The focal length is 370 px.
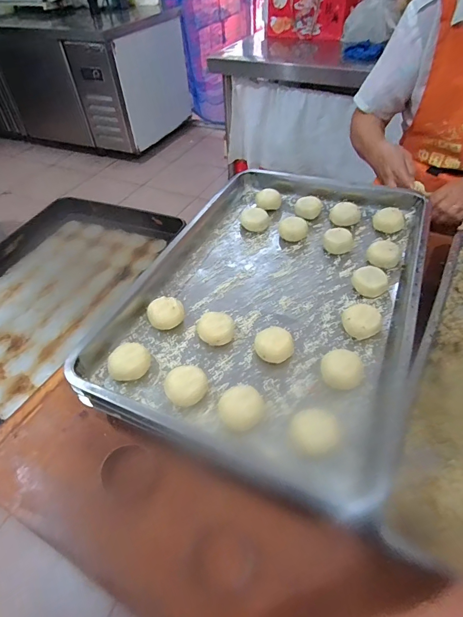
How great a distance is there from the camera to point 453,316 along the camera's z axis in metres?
0.59

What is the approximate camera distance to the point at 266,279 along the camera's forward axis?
0.62 m

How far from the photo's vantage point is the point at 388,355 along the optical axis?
493 millimetres

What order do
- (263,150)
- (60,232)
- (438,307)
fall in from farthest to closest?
(263,150), (60,232), (438,307)

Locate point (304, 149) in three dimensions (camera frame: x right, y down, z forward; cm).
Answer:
(41.0, -88.8, 204.9)

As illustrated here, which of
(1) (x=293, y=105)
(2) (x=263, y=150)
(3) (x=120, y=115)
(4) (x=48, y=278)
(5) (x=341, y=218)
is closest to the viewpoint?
(5) (x=341, y=218)

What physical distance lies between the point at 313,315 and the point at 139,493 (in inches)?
13.39

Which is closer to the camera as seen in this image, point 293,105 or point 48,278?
point 48,278

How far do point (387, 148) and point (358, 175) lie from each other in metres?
1.23

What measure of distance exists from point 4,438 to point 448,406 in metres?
0.60

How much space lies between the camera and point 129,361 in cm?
48.2

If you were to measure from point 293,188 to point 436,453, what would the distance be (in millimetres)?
578

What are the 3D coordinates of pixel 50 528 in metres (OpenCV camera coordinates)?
(-0.211, 0.256, 0.427)

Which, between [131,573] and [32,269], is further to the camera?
[32,269]

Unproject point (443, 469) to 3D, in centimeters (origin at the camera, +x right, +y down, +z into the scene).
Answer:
(25.6, 19.4, 44.3)

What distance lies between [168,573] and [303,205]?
634 millimetres

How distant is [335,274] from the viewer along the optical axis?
2.026 ft

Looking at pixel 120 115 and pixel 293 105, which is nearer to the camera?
pixel 293 105

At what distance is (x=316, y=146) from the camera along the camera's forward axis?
1.97m

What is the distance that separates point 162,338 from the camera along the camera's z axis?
0.54 m

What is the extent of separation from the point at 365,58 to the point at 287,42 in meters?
0.52

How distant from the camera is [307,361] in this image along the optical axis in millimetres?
502

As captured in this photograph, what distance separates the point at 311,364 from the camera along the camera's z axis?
0.50 metres
